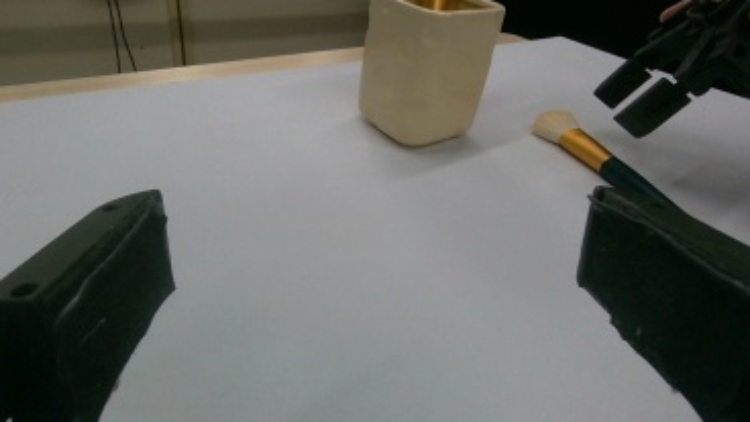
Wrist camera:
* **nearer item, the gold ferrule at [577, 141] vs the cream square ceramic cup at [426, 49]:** The cream square ceramic cup
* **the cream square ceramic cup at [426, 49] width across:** 10 cm
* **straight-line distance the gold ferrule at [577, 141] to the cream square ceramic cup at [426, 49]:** 16 cm
